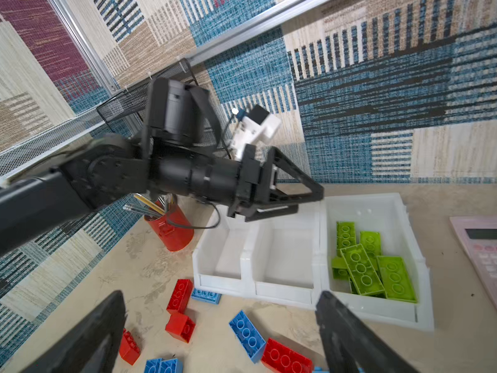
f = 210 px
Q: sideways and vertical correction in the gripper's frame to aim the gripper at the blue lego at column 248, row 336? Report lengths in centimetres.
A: To center the blue lego at column 248, row 336 on the tool axis, the gripper moves 5 cm right and 26 cm down.
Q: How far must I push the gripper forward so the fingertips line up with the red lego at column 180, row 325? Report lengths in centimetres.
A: About 17 cm, forward only.
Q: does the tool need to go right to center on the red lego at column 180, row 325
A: No.
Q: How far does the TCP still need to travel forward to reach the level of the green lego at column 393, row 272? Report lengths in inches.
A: That'd be 6 in.
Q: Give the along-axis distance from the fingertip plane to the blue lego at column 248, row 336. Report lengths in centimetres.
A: 13 cm ahead.
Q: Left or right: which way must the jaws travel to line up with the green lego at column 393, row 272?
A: Confirmed: right.
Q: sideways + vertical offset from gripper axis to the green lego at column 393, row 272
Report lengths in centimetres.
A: The gripper should go 25 cm right and 15 cm down.
